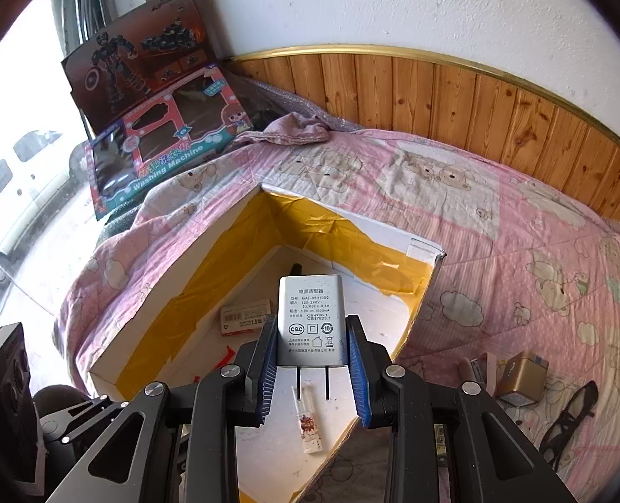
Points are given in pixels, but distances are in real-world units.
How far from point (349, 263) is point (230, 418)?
0.273 meters

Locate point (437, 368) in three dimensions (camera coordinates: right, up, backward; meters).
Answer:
(0.149, -0.136, -0.250)

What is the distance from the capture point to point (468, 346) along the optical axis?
0.257 metres

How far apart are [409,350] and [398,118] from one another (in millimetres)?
517

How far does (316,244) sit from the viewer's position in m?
0.331

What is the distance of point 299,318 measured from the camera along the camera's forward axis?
0.358 feet

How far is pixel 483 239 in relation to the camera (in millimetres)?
351

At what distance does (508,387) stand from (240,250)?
37.1 centimetres

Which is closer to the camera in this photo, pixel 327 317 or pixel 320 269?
pixel 327 317

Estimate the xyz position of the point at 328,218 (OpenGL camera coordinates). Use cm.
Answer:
(2.0, 3.5, -27.5)

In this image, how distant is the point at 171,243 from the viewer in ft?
1.463

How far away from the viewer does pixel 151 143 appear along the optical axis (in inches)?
21.60

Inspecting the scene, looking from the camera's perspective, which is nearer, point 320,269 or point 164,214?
point 320,269

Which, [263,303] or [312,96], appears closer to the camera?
[263,303]

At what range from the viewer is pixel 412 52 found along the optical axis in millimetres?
386

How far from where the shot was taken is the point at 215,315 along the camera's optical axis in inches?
12.70

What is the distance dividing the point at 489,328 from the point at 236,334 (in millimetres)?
334
